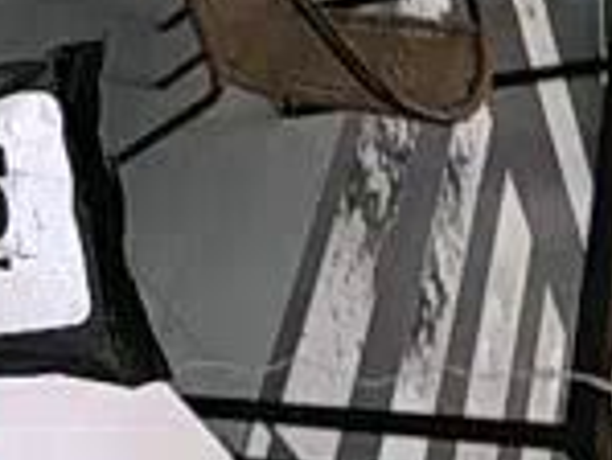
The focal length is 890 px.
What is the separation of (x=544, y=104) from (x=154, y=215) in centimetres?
405.1

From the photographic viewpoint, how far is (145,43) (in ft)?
6.622

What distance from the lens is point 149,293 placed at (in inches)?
78.16

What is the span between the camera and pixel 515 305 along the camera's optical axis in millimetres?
4789

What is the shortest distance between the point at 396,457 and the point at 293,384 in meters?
0.787

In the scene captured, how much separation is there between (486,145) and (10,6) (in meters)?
3.174

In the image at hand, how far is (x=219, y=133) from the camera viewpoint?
7.570 ft

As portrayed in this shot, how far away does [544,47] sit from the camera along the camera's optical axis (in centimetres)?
563.6

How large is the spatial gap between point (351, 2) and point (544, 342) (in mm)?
3446

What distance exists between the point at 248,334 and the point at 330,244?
1.909 feet

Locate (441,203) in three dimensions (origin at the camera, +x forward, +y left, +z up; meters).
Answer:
(3.866, -0.521, 0.105)

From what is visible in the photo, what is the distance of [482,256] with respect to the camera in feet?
14.165

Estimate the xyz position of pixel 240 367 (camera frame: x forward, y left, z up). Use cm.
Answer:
(231.7, 17.4, -35.7)

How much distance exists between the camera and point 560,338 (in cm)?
563.3

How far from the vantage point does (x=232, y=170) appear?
235.5 centimetres

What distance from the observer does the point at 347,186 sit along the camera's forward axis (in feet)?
9.856

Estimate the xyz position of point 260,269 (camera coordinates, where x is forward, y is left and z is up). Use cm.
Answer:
(246.3, 13.0, -10.7)
